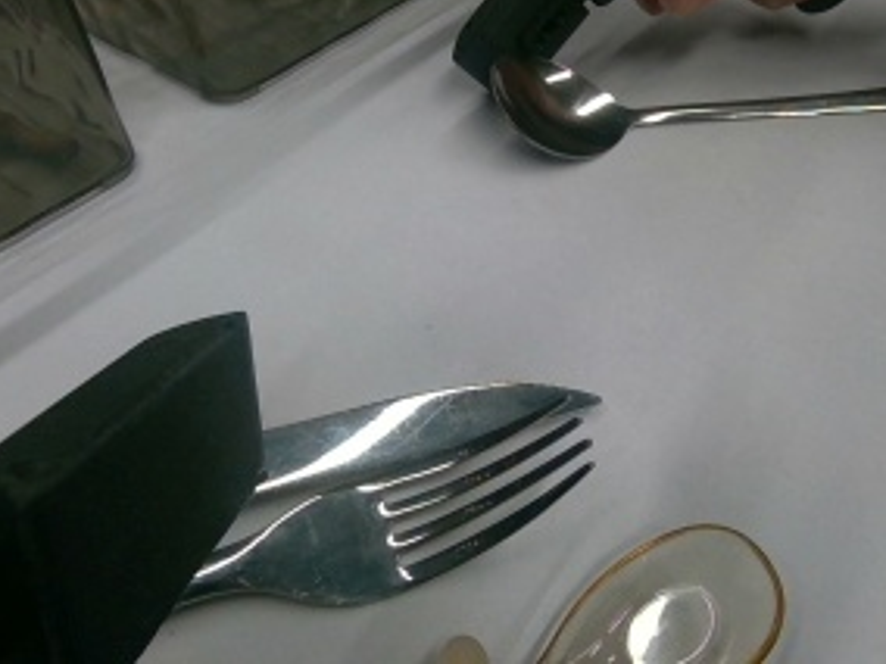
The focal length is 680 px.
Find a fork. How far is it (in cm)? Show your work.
Location: (332, 556)
Endpoints: (371, 485), (402, 587)
Size in the image = sqrt((402 - 371)^2 + (587 - 485)^2) = 107 px
Actual size: about 2.1 cm
Distance from the camera = focal length * actual size / size in the image = 680 * 2.1 / 107 = 13.3 cm
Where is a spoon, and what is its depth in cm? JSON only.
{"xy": [563, 110], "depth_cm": 20.1}
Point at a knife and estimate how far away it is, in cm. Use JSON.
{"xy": [407, 434], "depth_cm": 14.6}
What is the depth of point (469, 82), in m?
0.235
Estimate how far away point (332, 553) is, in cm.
12.6
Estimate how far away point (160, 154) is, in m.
0.198
